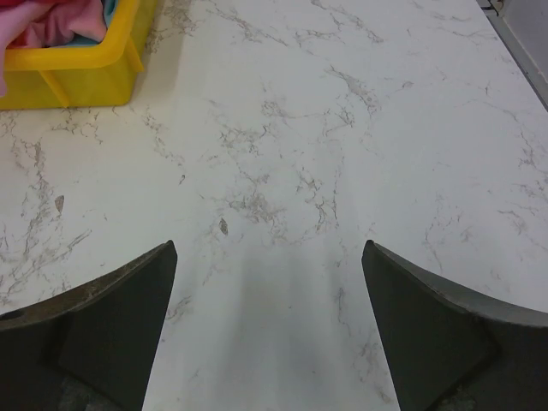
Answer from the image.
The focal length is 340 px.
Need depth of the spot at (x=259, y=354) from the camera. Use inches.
Somewhere near 7.6 inches.

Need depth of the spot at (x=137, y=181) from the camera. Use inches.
Somewhere near 10.2 inches.

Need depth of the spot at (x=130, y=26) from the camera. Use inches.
Somewhere near 10.7 inches.

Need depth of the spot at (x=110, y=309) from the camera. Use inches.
Somewhere near 3.6 inches.

